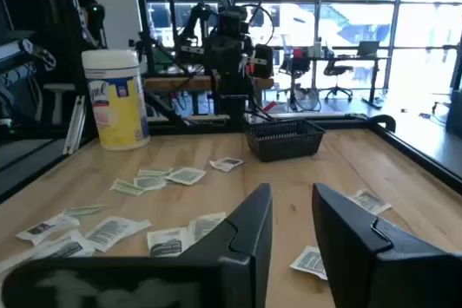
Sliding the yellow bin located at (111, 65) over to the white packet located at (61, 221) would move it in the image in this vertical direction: down.
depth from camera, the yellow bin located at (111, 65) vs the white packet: farther
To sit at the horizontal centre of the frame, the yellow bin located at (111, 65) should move right.
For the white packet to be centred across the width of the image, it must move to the right.
